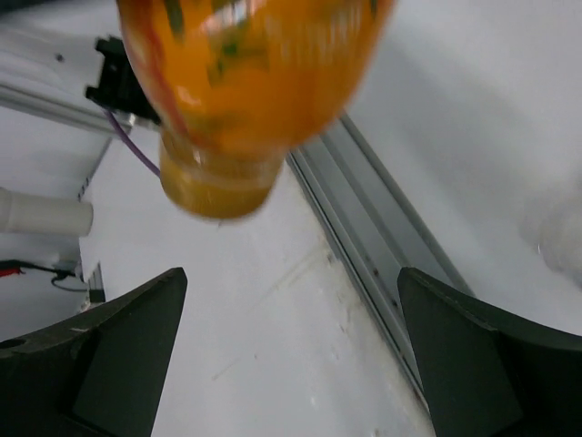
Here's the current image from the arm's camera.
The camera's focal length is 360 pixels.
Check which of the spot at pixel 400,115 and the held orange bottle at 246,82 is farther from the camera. spot at pixel 400,115
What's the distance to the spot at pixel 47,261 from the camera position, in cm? 113.0
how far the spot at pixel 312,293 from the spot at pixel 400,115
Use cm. 18.1
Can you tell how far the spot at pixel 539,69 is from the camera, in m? 0.239
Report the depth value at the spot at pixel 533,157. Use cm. 23.5
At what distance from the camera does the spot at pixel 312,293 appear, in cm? 34.4
